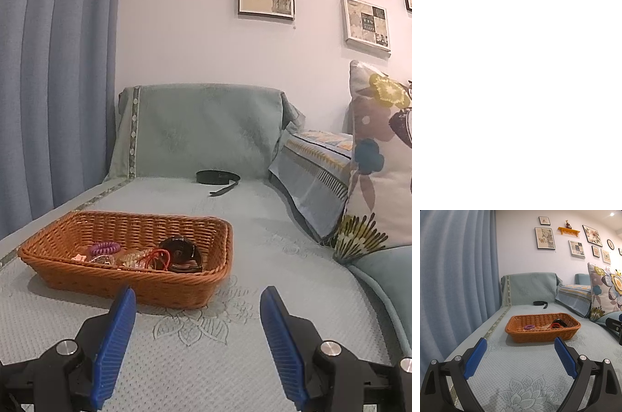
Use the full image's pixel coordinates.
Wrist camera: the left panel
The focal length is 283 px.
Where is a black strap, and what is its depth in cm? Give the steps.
Position in the image: (218, 178)
Edge pixels: (199, 183), (237, 183)
Span in pixels = 237 - 199 = 38 px
True span ~ 15.6 cm
Distance from the camera = focal length * true span / span in pixels = 283 * 15.6 / 38 = 116.2 cm
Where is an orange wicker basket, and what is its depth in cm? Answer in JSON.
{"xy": [91, 267], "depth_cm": 30.7}
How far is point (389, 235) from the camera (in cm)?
40.3
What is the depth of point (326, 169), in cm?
65.0
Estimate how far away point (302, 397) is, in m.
0.06
